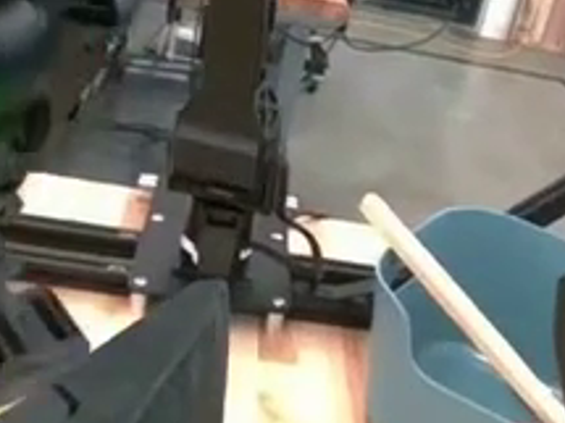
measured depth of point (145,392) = 0.074 m
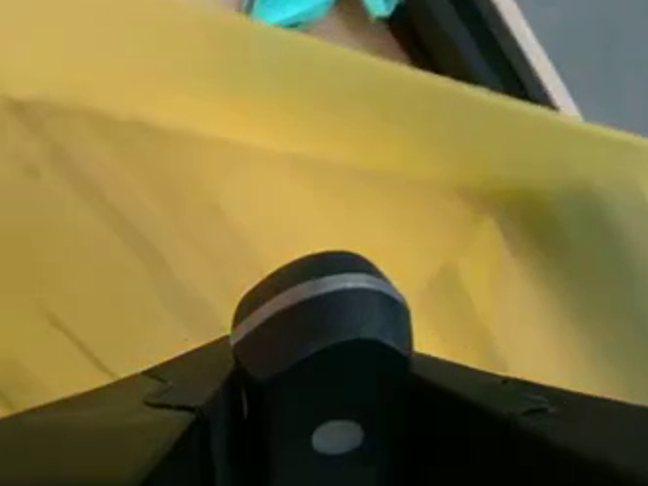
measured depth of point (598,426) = 0.063 m
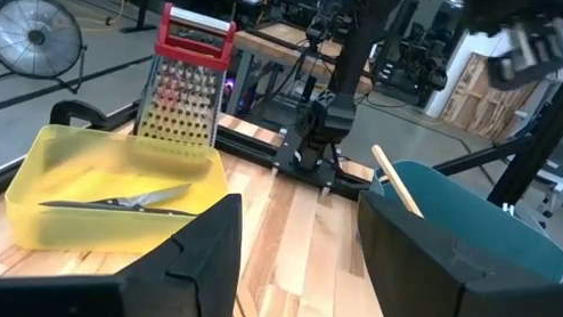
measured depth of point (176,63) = 0.550 m
